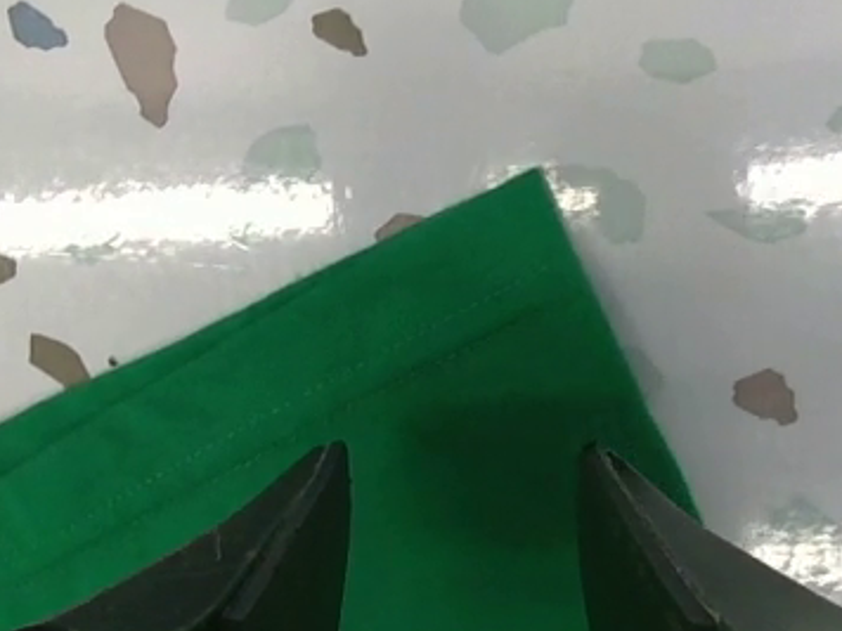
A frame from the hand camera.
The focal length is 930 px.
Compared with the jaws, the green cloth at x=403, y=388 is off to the left.
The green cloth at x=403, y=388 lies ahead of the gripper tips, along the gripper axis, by 18 millimeters.
